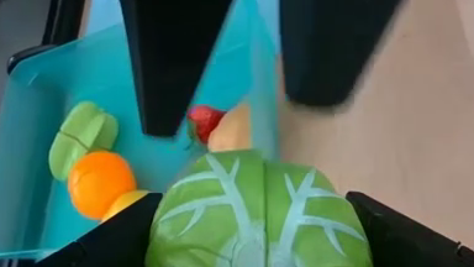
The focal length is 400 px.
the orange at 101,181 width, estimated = 52 millimeters
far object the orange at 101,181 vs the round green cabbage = the orange
